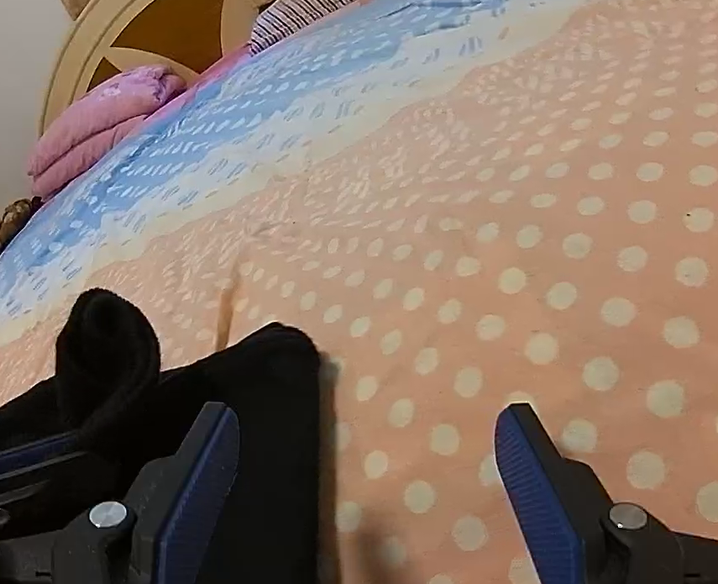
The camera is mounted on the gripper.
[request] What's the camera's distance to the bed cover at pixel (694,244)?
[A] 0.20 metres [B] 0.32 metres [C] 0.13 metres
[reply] [C]
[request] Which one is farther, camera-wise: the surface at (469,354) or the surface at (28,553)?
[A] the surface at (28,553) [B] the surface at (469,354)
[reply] [B]
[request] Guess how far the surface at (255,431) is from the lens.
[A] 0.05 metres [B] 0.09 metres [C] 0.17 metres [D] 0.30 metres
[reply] [C]
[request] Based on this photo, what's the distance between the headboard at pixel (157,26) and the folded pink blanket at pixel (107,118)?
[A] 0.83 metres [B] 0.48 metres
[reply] [B]
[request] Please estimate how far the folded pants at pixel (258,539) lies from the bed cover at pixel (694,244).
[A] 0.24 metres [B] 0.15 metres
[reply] [B]
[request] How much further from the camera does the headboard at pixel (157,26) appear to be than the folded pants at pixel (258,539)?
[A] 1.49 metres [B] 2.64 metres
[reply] [A]
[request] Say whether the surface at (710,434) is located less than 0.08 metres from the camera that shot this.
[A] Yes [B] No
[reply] [B]
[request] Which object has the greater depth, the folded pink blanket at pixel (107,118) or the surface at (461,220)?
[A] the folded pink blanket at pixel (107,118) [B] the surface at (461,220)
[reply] [A]
